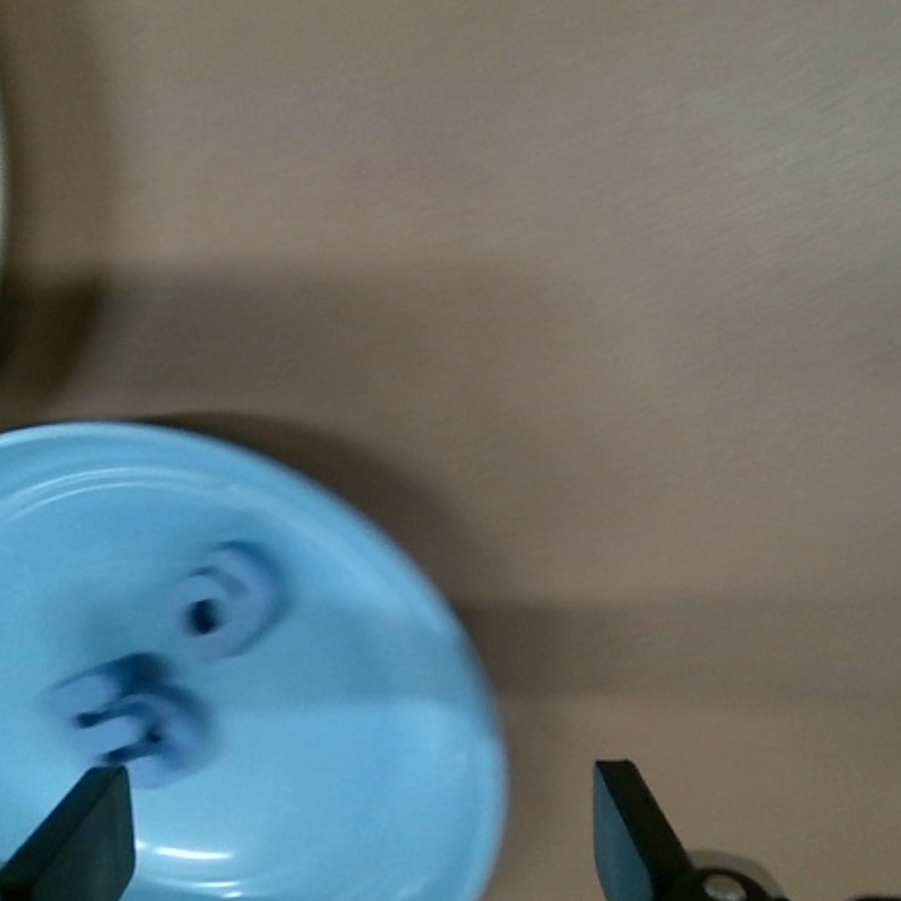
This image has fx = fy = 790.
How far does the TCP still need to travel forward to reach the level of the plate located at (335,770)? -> ~6.3 cm
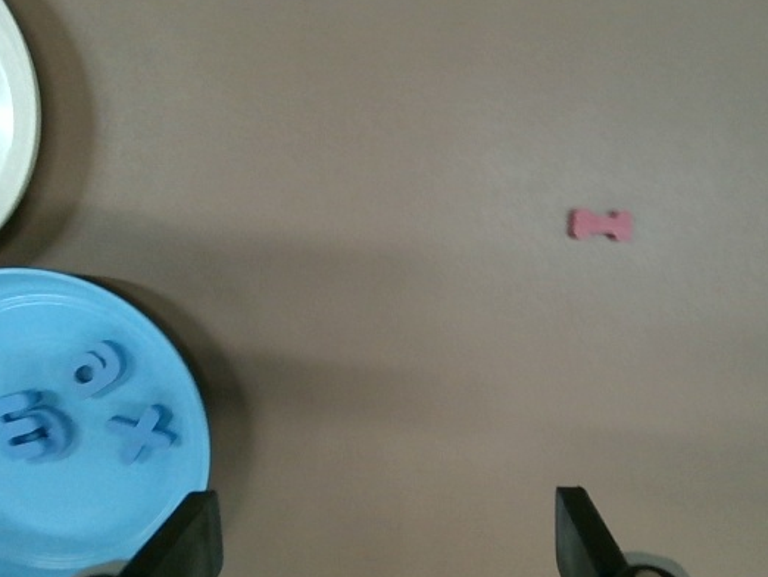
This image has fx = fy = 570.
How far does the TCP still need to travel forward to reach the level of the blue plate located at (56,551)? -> ~14.3 cm
